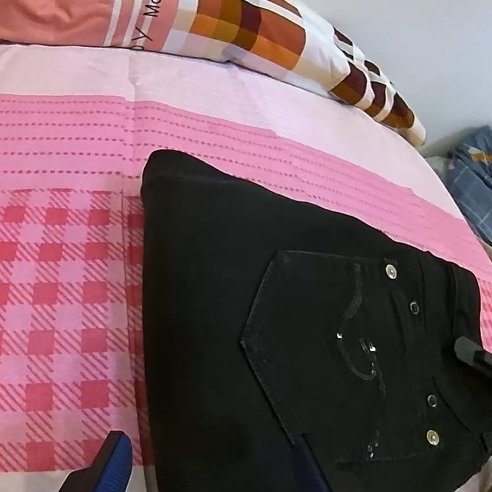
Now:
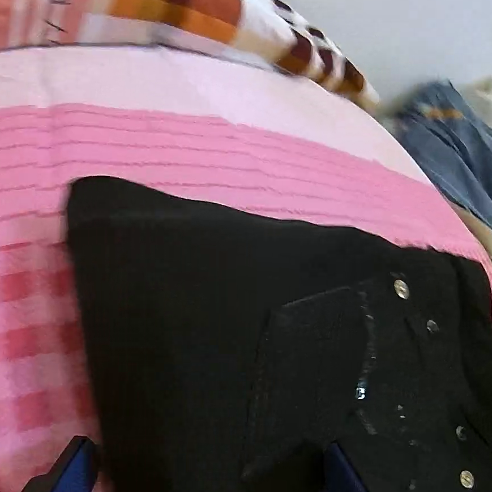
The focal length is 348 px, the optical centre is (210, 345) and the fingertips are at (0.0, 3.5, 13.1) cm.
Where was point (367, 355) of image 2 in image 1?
[350, 305]
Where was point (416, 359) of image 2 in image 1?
[396, 329]
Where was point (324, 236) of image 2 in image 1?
[329, 217]
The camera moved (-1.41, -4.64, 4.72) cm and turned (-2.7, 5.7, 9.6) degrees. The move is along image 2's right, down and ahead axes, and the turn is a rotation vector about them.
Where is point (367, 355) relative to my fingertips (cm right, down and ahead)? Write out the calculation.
Same point in image 1: (350, 305)
Lens distortion: significant, but it mostly cancels in the depth
Without the rotation = (350, 305) rotated by (2.7, -5.7, -9.6) degrees = (303, 270)
Shift in y = 270 − 355 = -85 px
Pixels from centre = 270 − 345 = -75 px
Depth = (focal length × move down − pixels from centre × move ahead) ÷ shift = (348 × (-4.64) − (-75) × 4.72) ÷ (-85) = (-1614.72 − (-354)) ÷ (-85) = -1260.72 ÷ (-85) = 14.8 cm
Right of the camera ≈ 7.2 cm
Down from the camera ≈ 0.4 cm
Offset = (right, down, depth) − fingertips = (7.2, 0.4, 14.8) − (0.0, 3.5, 13.1) = (7.2, -3.1, 1.7) cm
Is that point where the fingertips would close? no
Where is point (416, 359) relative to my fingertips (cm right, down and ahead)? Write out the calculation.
Same point in image 1: (396, 329)
Lens distortion: too large to triangulate
Depth ≈ 15.9 cm
Right of the camera ≈ 10.8 cm
Down from the camera ≈ 0.7 cm
Offset = (right, down, depth) − fingertips = (10.8, 0.7, 15.9) − (0.0, 3.5, 13.1) = (10.8, -2.8, 2.8) cm
Is that point where the fingertips would close? no
